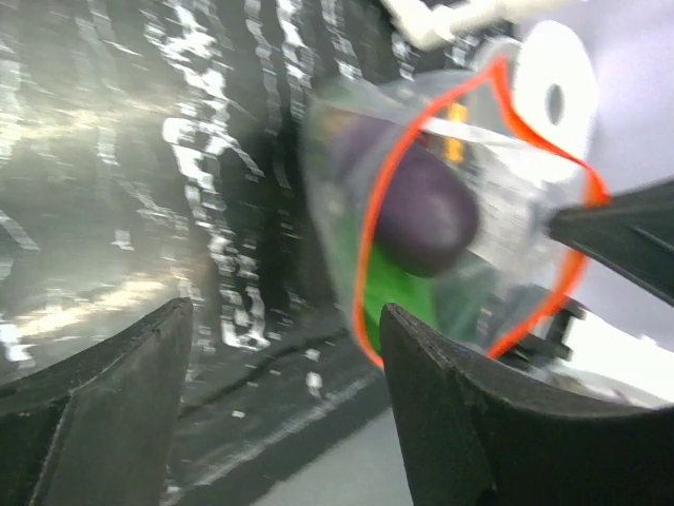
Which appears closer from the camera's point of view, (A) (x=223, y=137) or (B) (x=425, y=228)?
(B) (x=425, y=228)

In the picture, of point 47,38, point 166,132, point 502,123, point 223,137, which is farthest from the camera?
point 223,137

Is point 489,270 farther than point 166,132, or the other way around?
point 166,132

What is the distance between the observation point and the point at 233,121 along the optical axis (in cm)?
39.1

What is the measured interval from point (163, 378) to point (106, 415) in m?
0.037

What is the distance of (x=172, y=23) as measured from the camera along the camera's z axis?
35.0 cm

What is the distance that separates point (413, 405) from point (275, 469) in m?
0.392

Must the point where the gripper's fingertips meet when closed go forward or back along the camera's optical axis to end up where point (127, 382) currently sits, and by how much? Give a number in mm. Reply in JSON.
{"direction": "back", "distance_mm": 60}

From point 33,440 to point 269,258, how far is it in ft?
1.225

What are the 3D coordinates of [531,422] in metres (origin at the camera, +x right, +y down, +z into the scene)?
(0.024, 0.021, 0.060)

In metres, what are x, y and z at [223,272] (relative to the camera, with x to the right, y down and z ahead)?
(-0.101, 0.017, 0.397)

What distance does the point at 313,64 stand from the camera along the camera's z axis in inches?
17.42

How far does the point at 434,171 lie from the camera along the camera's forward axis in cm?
28.4

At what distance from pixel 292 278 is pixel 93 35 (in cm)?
26.2

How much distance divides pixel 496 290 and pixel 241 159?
238mm

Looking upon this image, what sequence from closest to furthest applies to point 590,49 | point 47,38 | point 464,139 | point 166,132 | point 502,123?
point 502,123
point 464,139
point 47,38
point 166,132
point 590,49

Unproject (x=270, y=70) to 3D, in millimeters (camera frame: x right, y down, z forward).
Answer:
(-62, -167, 412)

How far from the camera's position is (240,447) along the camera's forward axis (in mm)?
423

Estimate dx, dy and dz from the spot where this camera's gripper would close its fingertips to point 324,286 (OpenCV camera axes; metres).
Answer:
(0.004, 0.015, 0.326)

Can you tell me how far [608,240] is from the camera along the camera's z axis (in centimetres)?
24.9

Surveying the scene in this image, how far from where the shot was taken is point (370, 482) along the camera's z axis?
544 mm

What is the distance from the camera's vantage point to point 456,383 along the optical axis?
8.5cm

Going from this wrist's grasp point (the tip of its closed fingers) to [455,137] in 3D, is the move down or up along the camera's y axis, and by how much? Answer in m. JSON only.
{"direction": "up", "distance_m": 0.087}

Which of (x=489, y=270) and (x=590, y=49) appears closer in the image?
(x=489, y=270)

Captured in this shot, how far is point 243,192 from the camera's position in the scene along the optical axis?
40.4cm

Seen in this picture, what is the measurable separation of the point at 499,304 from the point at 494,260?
2.7cm

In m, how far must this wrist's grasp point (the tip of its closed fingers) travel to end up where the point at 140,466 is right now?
0.065
